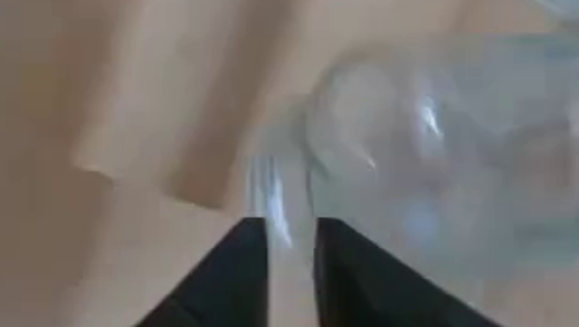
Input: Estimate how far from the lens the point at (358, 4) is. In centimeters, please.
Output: 18.6
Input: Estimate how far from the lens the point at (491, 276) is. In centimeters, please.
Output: 20.8
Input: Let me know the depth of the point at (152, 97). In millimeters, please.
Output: 167
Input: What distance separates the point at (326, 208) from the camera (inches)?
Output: 7.3
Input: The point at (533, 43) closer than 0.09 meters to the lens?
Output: No.
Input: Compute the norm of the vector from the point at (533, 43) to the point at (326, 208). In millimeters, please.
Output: 89
